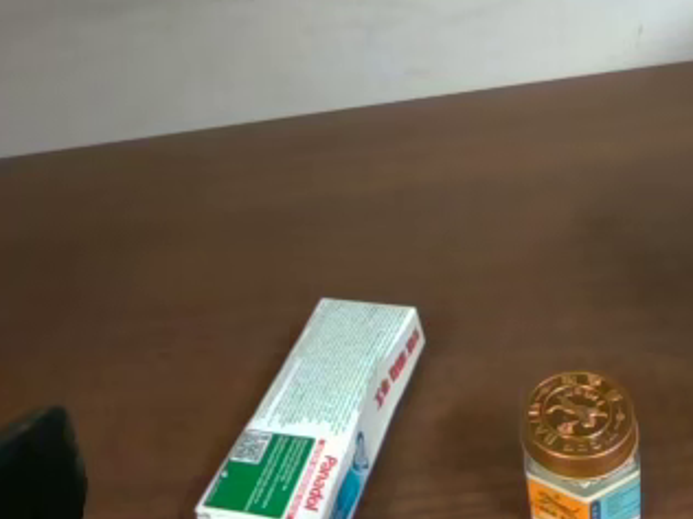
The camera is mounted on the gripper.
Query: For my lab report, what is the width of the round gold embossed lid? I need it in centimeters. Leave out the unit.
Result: 3.8
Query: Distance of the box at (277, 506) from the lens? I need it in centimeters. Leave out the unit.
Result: 25.7
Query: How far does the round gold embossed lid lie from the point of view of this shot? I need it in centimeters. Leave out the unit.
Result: 23.9
